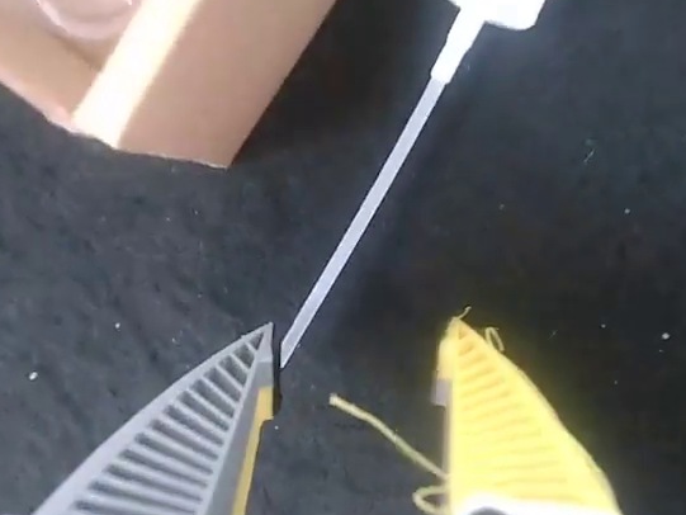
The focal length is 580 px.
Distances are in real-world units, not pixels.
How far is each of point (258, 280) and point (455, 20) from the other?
8.2 cm

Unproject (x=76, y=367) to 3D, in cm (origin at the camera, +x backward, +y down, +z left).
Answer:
(-16.5, 3.1, 7.6)

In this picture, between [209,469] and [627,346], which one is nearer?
[209,469]

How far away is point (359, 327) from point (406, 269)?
1.9 centimetres

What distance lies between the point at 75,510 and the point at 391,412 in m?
0.08

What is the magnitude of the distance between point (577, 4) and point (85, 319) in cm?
15.2

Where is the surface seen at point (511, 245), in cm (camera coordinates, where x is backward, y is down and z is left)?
(-14.1, -0.3, -4.1)

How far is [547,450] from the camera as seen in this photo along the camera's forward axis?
0.09 m

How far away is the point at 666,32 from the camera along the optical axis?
0.442ft

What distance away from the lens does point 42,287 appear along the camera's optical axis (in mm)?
167

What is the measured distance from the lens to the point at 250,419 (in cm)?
10.7

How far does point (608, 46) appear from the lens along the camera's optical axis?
137 mm

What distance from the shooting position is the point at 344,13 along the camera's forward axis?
147mm

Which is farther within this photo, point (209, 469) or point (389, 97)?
point (389, 97)

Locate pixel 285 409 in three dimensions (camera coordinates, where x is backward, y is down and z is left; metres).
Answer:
(-0.153, 0.040, 0.015)

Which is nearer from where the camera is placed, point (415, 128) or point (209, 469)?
point (209, 469)

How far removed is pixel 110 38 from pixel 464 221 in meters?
0.10

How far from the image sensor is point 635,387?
0.14m

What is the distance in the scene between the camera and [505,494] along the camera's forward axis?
0.273 ft

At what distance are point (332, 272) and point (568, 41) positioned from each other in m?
0.08

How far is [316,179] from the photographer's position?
150 mm
